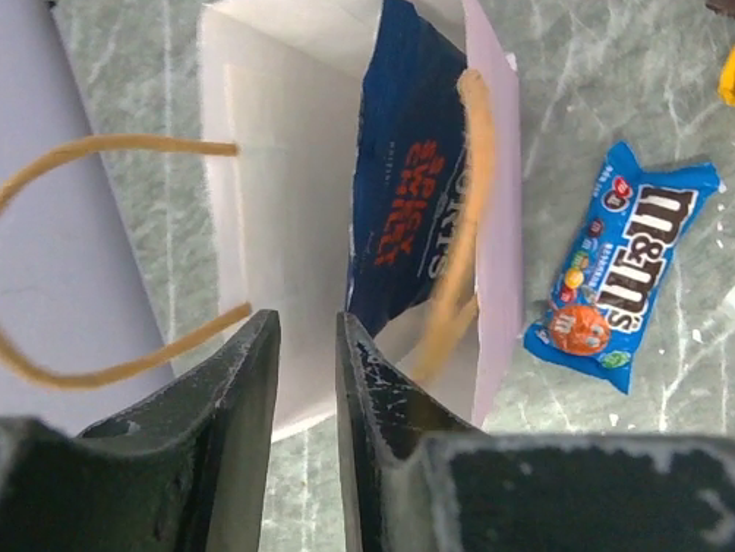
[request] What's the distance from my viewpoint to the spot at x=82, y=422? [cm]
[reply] 41.3
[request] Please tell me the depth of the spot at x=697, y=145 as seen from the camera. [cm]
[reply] 31.7
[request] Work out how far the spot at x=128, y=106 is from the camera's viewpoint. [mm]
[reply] 452
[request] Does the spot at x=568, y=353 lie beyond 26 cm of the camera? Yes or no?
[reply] yes
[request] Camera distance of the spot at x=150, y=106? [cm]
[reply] 44.4
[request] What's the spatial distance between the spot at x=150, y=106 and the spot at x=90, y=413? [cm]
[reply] 24.4
